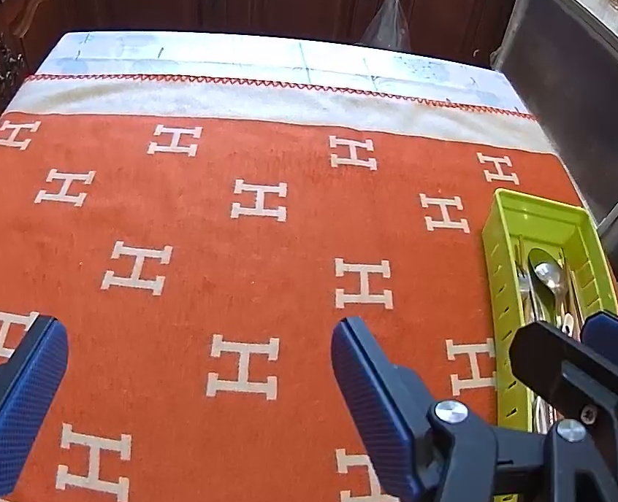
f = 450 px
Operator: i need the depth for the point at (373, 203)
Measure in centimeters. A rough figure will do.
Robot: 41 centimeters
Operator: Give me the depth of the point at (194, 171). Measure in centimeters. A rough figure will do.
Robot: 39 centimeters
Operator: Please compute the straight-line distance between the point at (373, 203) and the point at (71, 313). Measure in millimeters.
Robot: 272 millimeters
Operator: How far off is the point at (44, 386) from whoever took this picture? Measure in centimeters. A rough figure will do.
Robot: 9 centimeters
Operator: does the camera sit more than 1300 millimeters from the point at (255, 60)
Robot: no
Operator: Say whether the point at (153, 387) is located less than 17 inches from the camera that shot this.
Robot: yes
